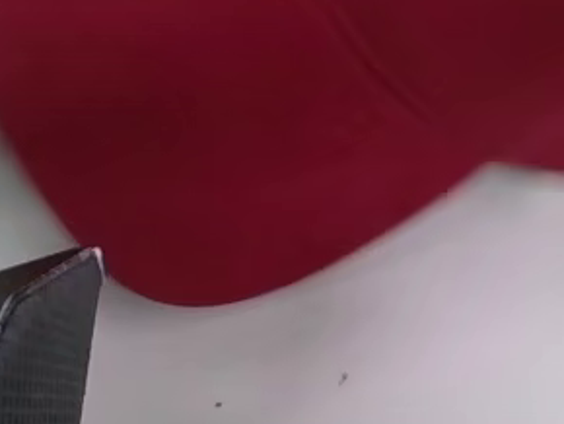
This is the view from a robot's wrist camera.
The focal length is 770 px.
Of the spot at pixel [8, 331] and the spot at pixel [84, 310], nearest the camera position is the spot at pixel [8, 331].
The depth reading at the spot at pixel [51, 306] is 7.9 cm.
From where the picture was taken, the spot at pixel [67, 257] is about 9.2 cm away.
